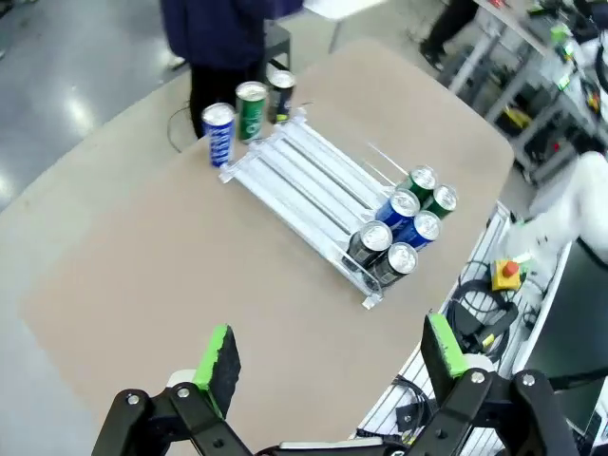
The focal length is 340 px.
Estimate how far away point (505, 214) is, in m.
0.964
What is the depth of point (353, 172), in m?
0.718
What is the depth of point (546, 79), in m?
1.382
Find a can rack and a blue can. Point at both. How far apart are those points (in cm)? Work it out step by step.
Can rack: at (313, 185), depth ~ 68.3 cm
Blue can: at (423, 230), depth ~ 53.1 cm
Offset across the image ~ 19.4 cm
Depth offset = 68.3 - 53.1 = 15.2 cm
Total distance = sqrt(offset across the image**2 + depth offset**2) = sqrt(19.4**2 + 15.2**2) = 24.6 cm
